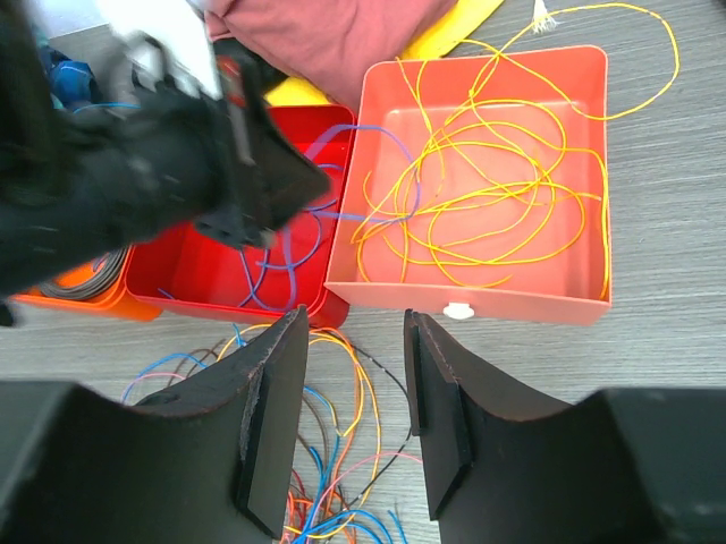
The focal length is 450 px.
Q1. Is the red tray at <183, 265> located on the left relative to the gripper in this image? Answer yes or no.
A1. yes

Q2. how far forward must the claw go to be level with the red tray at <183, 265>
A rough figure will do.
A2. 19 cm

